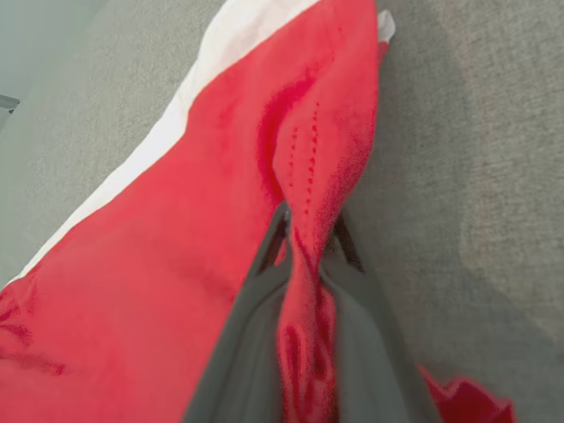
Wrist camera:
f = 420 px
Along the viewing direction, how far away is pixel (100, 47)? -> Approx. 266 mm.
Compute the depth difference, pixel (401, 77) minus pixel (535, 87). -> Approx. 22 mm.
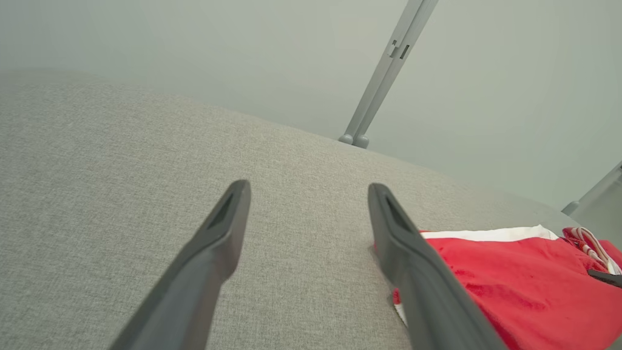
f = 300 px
Along the viewing direction, how far away is the metal frame post at pixel (391, 58)? -> Approx. 695 mm.
Compute the depth difference, pixel (277, 94) minus the garment at pixel (518, 290). -> Approx. 435 mm.
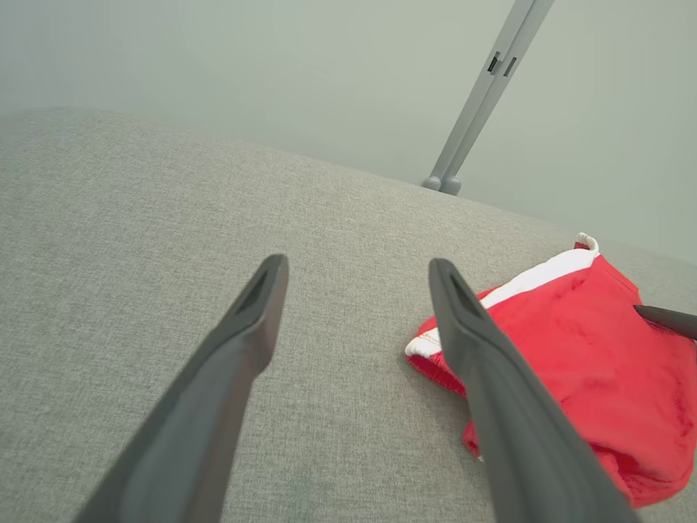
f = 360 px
Along the viewing direction, how far away is the garment at pixel (579, 349)? -> Approx. 284 mm.
Compute the depth difference, the grey metal post at pixel (486, 87) minus pixel (1, 458). -> Approx. 483 mm.
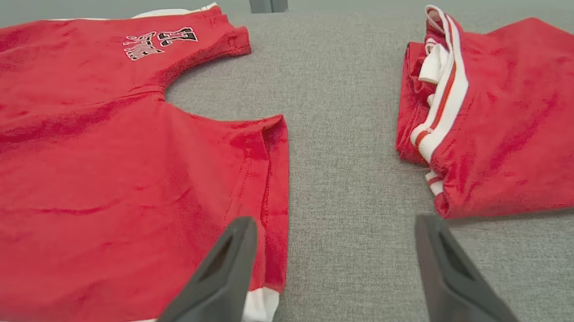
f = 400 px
Along the viewing direction, how far away is the folded red garment at pixel (572, 116)? -> Approx. 200 mm.
Compute the depth difference, pixel (421, 180) minus pixel (407, 289). -> Approx. 42 mm.
